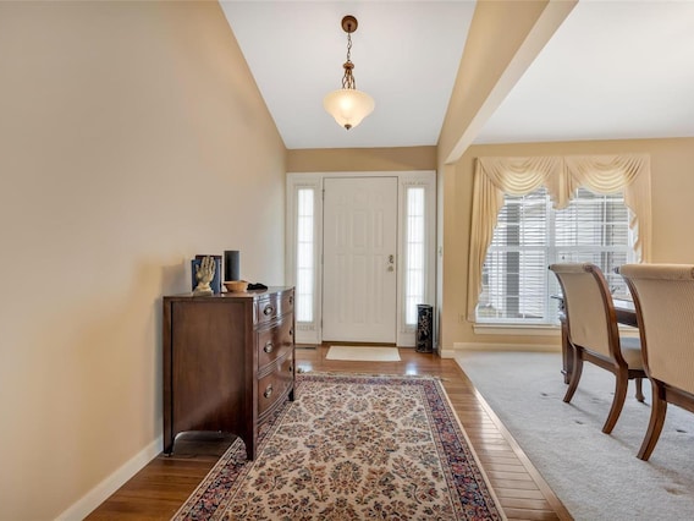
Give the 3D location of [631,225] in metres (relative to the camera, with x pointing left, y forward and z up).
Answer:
(-3.26, 3.62, 0.40)

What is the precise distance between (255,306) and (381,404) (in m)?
1.23

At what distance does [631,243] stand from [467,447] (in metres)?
3.44

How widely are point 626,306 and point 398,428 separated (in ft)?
5.72

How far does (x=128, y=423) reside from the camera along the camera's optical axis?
1560 millimetres

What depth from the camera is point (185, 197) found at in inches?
78.4

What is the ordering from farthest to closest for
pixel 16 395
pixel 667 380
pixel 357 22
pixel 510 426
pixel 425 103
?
pixel 425 103 > pixel 357 22 > pixel 510 426 > pixel 667 380 > pixel 16 395

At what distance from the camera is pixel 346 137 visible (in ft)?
12.4

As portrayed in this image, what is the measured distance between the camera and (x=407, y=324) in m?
3.91

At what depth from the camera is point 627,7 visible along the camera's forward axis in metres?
2.14

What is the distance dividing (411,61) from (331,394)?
9.46 ft

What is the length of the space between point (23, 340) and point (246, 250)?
72.7 inches

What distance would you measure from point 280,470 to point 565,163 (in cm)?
413

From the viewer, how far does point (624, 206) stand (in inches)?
143

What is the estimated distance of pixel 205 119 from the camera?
7.25 feet

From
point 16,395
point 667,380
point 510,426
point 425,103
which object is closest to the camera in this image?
point 16,395

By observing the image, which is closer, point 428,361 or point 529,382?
point 529,382

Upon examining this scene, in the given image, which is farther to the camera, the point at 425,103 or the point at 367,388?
the point at 425,103

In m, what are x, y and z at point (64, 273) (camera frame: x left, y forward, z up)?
(1.05, 1.23, -0.05)

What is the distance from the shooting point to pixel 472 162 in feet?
12.6

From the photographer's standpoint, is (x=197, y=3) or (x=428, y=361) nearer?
(x=197, y=3)

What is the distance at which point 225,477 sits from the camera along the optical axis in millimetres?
1548

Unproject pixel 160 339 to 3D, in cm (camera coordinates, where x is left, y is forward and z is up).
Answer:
(101, 178, -43)
